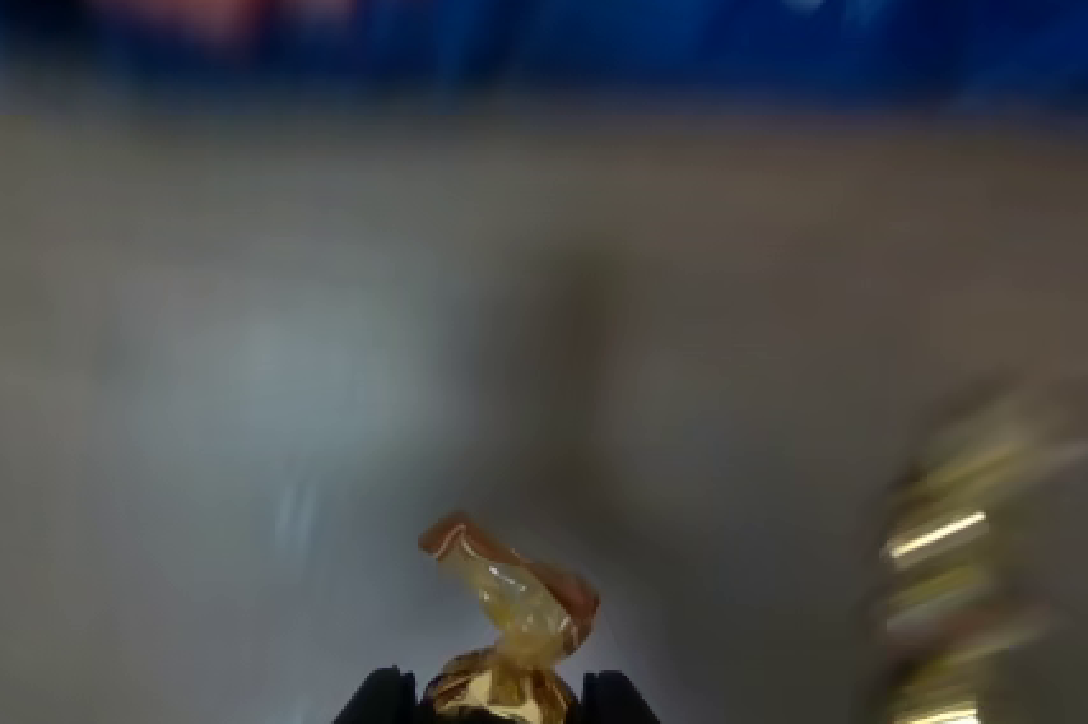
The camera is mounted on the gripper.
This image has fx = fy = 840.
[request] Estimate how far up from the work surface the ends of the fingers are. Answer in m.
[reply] 0.100 metres
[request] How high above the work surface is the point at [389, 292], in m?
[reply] 0.000 metres
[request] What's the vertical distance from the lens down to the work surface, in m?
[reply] 0.198 metres
